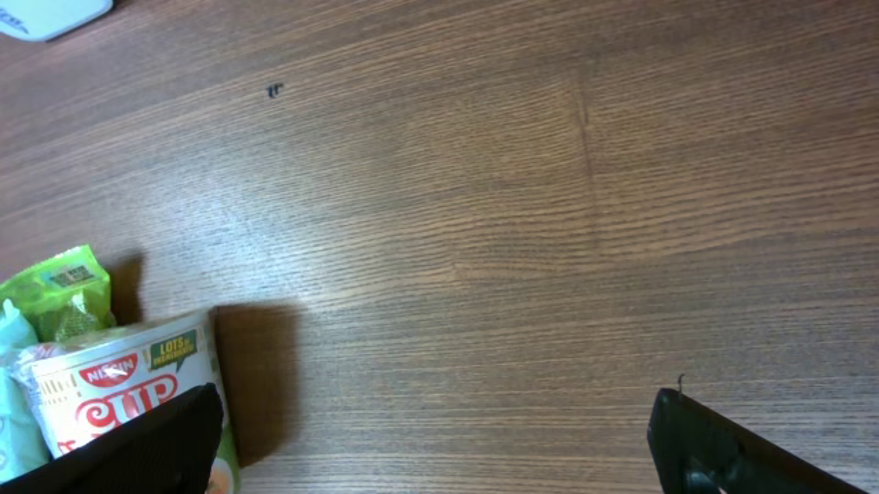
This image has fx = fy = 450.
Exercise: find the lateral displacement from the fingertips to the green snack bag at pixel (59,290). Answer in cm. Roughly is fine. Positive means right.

-24

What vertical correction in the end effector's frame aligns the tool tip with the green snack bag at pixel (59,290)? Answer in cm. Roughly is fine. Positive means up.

-7

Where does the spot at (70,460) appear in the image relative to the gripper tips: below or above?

below

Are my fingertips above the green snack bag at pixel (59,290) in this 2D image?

no

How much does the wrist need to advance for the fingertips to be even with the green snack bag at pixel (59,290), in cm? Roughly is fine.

17

